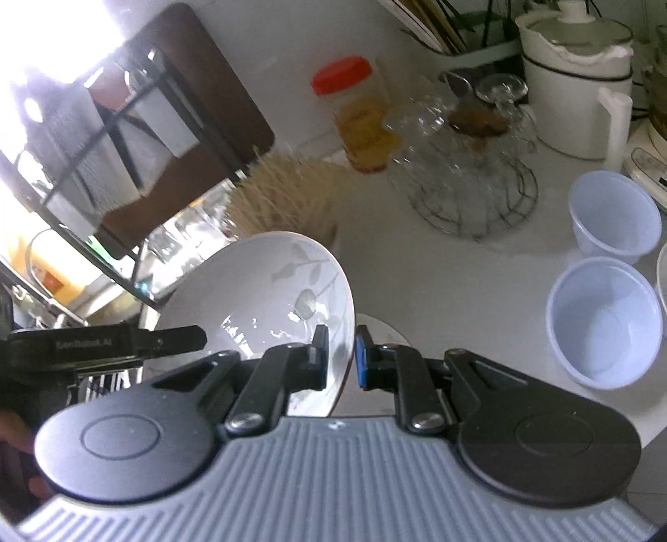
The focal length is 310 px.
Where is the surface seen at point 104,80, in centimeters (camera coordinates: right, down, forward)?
(-29.9, -23.0, 25.9)

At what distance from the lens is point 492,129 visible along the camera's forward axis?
0.231 metres

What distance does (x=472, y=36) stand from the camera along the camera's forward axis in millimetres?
343

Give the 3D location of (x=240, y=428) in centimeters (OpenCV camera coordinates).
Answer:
(-2.0, 3.4, 5.4)

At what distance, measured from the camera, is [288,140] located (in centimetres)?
50.8

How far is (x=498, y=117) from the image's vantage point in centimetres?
23.8

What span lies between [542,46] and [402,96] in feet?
0.748

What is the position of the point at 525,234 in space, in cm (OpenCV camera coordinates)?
(21.2, -2.9, 30.4)

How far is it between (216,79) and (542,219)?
1.534ft

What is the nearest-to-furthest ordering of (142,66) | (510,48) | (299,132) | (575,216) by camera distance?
(575,216) → (142,66) → (510,48) → (299,132)

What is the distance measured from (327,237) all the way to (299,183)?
0.247 feet

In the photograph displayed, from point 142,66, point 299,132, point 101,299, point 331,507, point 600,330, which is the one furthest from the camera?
point 101,299

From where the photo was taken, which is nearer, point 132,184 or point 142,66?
point 142,66

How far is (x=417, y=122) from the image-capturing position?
0.923 ft

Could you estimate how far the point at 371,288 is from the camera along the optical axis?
1.146ft

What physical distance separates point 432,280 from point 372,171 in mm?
226

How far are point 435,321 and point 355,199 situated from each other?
0.229m

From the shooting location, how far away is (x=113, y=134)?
0.294 metres

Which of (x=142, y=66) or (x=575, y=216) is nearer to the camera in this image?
(x=575, y=216)

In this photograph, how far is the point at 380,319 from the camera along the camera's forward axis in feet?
1.054

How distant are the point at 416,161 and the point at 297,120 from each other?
0.269 m

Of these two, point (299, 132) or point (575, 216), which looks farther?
point (299, 132)

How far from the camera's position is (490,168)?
0.872 feet
